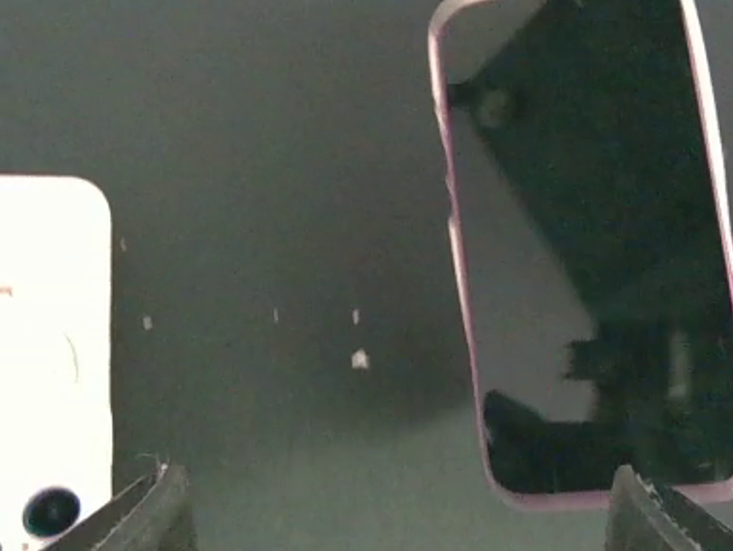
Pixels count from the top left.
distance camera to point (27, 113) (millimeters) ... 295
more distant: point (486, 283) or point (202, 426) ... point (202, 426)
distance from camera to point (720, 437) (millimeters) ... 186
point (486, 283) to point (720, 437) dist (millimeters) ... 72
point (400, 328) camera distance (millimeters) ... 301
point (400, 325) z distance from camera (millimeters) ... 302
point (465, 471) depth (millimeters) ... 283
